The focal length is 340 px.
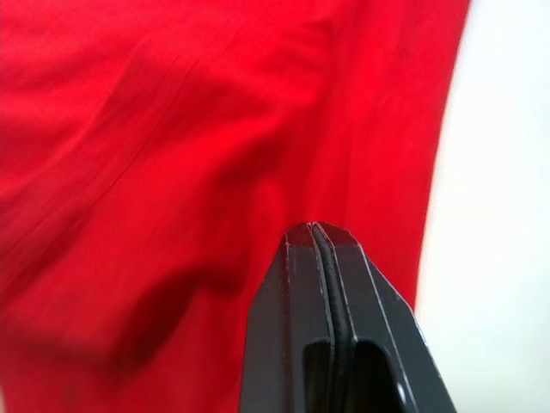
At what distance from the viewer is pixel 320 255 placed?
7.2cm

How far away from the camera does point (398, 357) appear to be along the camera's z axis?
55 mm

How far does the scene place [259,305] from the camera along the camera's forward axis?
65 mm

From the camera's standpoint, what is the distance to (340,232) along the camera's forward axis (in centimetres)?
8.0

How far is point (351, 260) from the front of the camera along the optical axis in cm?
7.1

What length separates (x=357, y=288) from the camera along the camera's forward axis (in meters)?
0.065

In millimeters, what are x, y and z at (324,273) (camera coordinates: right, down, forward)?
(10, 14, 68)

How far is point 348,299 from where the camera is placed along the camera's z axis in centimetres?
6.2

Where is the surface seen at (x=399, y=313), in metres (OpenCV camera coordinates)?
(0.023, 0.020, 0.061)

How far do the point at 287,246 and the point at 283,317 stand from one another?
0.017 meters

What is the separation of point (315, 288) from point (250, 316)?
0.013m

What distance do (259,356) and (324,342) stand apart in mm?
11

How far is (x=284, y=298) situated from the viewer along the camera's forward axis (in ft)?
0.206

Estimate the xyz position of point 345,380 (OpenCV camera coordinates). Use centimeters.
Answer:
(1.2, 3.1, 5.9)

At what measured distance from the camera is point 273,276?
0.227 feet
